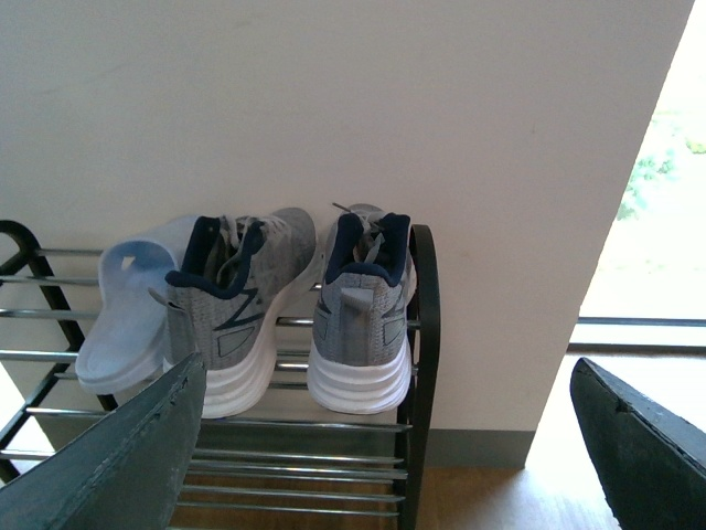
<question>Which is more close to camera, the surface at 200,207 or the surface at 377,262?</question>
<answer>the surface at 377,262</answer>
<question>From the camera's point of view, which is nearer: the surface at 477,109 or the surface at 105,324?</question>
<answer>the surface at 105,324</answer>
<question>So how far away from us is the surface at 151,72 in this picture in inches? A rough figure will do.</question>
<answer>20in</answer>
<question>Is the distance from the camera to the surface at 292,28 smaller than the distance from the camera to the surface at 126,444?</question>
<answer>nope</answer>
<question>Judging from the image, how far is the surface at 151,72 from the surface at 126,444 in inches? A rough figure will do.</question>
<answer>22in</answer>
